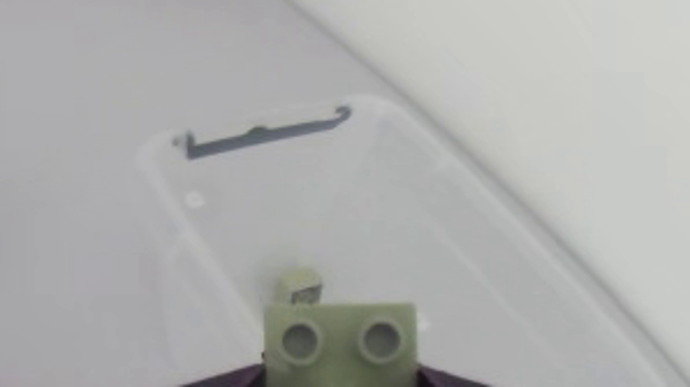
**From the camera, how far is the spot at pixel (526,110)? Measure in mm. A rough figure will do. Just the number.**
622

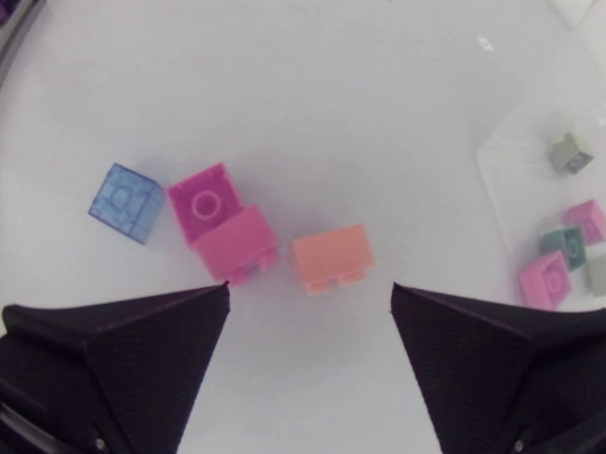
**From the camera, how far is the spot at pixel (408,322)? Measure in mm. A rough figure will do. Just the number.**
90

